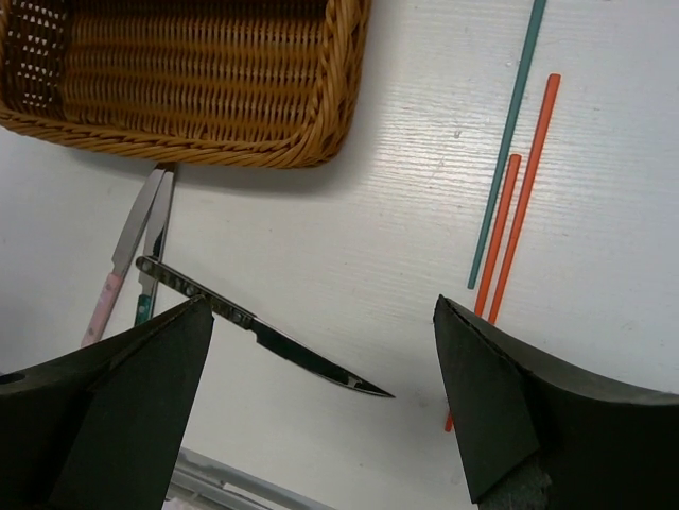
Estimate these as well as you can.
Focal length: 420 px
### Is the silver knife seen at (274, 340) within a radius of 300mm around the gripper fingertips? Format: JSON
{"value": true}

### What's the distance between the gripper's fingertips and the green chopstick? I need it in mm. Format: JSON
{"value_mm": 171}

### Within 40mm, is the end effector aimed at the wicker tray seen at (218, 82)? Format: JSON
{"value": false}

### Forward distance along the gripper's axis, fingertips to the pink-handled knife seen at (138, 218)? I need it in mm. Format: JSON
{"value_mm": 170}

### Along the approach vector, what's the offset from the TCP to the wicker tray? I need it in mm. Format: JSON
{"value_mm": 229}

